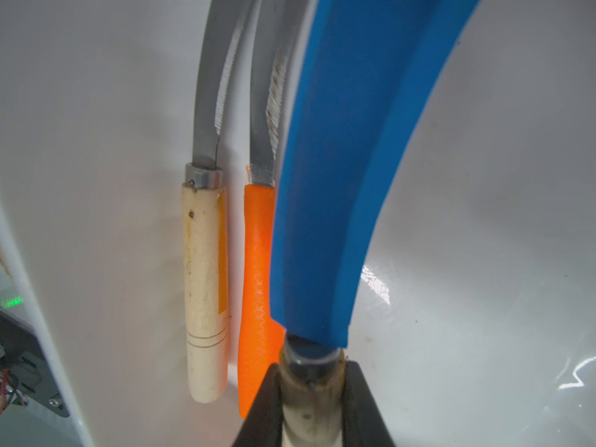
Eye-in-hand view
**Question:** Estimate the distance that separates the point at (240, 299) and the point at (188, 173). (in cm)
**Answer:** 7.5 centimetres.

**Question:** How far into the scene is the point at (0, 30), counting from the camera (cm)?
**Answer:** 6.6 centimetres.

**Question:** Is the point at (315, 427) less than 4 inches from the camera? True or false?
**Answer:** True.

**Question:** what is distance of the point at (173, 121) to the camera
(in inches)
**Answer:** 4.5 inches.

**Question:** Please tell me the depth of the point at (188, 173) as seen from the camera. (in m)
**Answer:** 0.118 metres.

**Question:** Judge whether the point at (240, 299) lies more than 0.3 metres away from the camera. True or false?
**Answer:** False.

